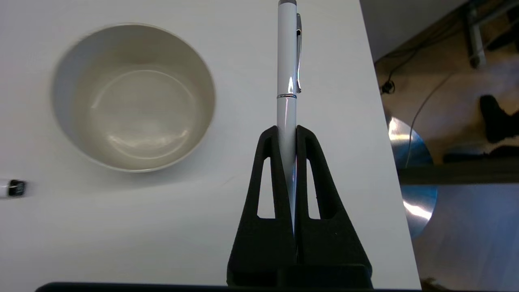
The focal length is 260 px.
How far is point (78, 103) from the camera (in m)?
0.20
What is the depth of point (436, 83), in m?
1.23
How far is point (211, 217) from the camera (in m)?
0.24
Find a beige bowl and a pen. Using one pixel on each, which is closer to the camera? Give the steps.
Beige bowl: at (134, 97), depth: about 23.9 cm
Pen: at (287, 61), depth: about 13.1 cm
Depths: 13.1 < 23.9
Closer to the camera: pen
